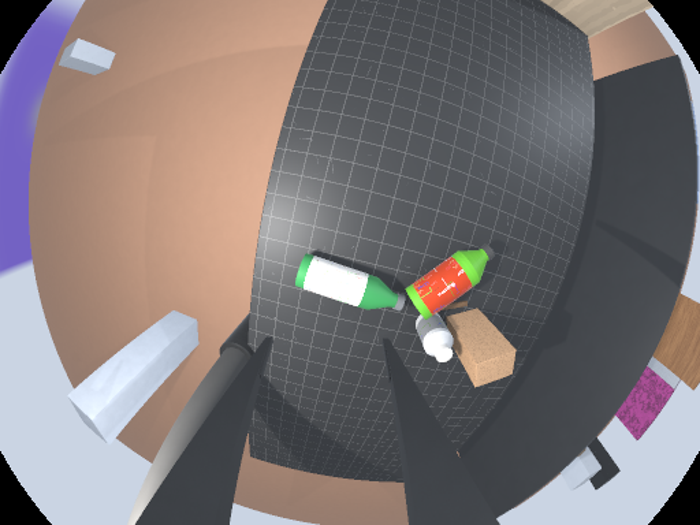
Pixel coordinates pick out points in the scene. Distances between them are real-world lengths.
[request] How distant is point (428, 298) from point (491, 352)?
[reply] 0.140 m
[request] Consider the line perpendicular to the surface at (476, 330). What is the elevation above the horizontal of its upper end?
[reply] 0 degrees
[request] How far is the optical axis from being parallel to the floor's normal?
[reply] 16 degrees
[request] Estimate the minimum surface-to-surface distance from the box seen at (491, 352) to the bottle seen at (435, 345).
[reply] 0.011 m
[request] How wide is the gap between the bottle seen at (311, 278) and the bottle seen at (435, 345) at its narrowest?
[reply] 0.057 m
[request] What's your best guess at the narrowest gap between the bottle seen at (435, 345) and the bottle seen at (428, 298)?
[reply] 0.010 m
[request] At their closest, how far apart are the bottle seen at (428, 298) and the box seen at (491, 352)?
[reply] 0.049 m
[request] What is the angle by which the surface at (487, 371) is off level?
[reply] 0 degrees
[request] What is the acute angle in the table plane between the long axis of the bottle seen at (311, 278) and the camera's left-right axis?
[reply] 19 degrees
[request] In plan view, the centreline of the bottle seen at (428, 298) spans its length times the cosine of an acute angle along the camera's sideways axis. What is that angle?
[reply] 37 degrees
